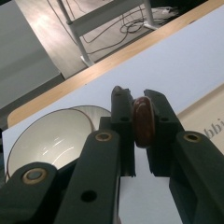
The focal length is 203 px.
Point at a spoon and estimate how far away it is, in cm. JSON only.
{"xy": [142, 121], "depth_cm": 9.0}
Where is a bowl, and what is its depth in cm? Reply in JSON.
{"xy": [49, 140], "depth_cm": 28.6}
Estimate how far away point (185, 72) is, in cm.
38.3
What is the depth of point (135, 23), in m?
2.272
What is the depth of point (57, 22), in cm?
318.2
